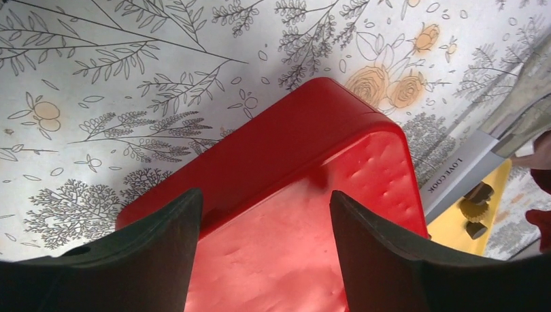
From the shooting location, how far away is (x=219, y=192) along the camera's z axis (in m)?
0.15

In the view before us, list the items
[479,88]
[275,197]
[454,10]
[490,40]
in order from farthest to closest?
[479,88] > [490,40] > [454,10] > [275,197]

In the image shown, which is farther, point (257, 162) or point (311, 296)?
point (311, 296)

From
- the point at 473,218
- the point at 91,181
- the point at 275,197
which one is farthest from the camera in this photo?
the point at 473,218

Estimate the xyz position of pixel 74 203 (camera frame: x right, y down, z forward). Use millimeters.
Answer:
(-122, 29, 175)

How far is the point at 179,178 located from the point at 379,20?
0.16 meters

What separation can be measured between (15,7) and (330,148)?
0.476 feet

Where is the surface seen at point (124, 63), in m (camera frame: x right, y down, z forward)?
(-0.075, -0.046, 0.143)

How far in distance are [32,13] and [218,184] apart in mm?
110

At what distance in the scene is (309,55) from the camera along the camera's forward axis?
17.8cm

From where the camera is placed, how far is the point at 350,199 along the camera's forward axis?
0.12m

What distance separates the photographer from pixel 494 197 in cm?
36.5

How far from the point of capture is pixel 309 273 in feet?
0.62

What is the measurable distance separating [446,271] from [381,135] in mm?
98

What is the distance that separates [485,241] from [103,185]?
51.9 cm

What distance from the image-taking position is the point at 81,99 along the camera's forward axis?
14.5cm

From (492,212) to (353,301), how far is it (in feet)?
1.28

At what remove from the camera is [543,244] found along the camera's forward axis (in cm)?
33.7

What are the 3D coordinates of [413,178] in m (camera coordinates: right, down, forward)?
(0.080, 0.013, 0.170)

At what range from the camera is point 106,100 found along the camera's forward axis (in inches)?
5.88

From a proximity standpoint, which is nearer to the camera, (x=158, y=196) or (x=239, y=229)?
(x=239, y=229)

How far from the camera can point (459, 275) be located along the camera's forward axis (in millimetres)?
48

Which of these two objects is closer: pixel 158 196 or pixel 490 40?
pixel 158 196
